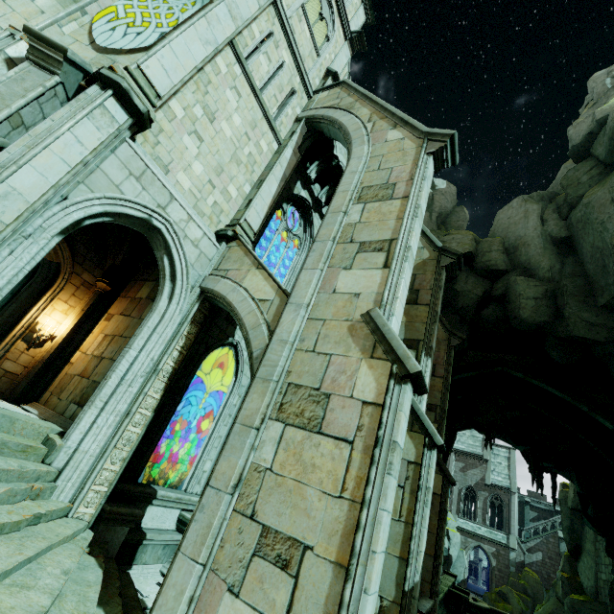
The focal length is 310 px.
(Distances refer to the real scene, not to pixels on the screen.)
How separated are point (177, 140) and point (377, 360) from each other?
7487 millimetres

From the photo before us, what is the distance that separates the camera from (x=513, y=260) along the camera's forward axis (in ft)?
53.2

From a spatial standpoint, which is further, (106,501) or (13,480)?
(106,501)

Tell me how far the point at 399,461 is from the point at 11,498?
5.96 meters

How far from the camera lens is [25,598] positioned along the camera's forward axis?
3475 mm

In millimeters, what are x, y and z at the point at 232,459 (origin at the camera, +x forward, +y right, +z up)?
(4848, -1174, -2401)

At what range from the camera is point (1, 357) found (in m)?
9.18

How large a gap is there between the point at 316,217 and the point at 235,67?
20.2 ft

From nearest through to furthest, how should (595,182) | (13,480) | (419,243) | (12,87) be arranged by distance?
1. (13,480)
2. (12,87)
3. (419,243)
4. (595,182)

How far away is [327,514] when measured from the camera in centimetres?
395

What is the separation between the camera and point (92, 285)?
11242 mm

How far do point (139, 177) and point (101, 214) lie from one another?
3.86 feet

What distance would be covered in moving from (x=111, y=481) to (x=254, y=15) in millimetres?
13090

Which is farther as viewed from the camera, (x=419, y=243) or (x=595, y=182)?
(x=595, y=182)

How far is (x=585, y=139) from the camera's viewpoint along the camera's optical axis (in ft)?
45.4

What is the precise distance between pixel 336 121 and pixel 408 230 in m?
6.64

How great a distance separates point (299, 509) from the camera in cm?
411

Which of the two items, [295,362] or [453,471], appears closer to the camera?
[295,362]

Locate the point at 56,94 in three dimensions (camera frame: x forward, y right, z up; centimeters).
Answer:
(586, -479, 405)

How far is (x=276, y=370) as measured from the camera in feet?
18.1

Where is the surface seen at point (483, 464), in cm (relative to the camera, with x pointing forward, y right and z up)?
(4512, 2588, -2320)

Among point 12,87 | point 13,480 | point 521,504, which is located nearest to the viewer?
point 13,480

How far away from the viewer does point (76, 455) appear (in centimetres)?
598
